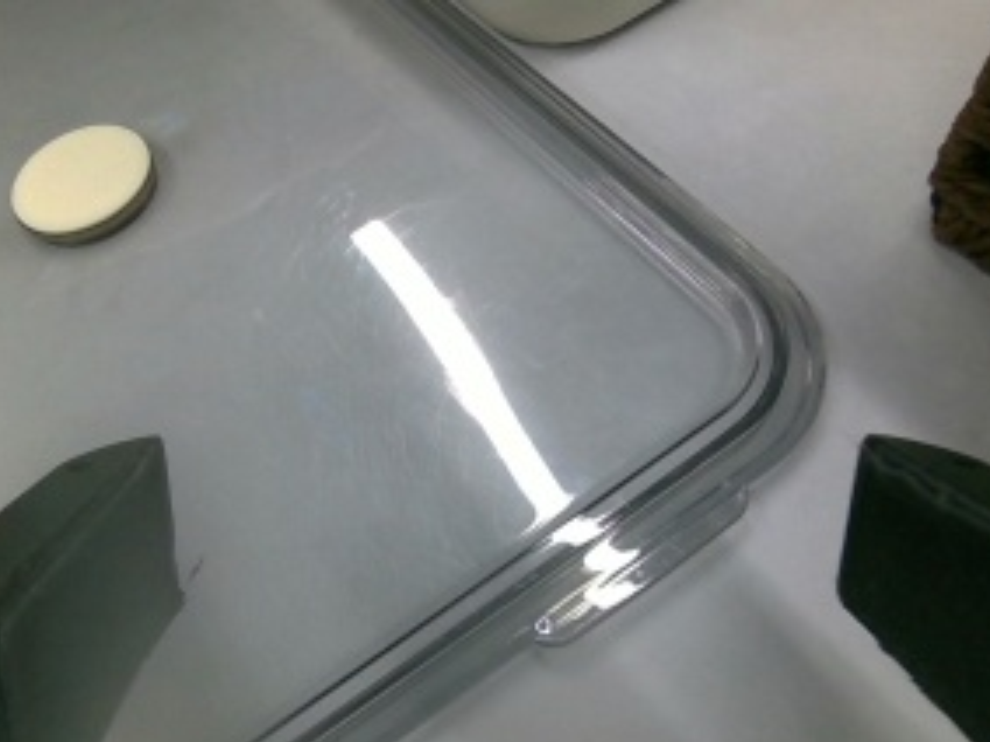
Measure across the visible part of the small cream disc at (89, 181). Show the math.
True size ≈ 3.5 cm
Opposite edges: (17, 218), (148, 153)
Size in pixels = √((148 − 17)² + (218 − 153)²) = 146 px
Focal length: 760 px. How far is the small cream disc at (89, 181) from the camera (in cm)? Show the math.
Depth = focal length × true size ÷ size in pixels = 760 × 3.5 ÷ 146 = 18.2 cm
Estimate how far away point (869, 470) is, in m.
0.083
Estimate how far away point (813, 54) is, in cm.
17.4
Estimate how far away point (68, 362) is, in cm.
16.2
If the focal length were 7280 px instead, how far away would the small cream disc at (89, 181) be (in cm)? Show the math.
Depth = focal length × true size ÷ size in pixels = 7280 × 3.5 ÷ 146 = 174.5 cm
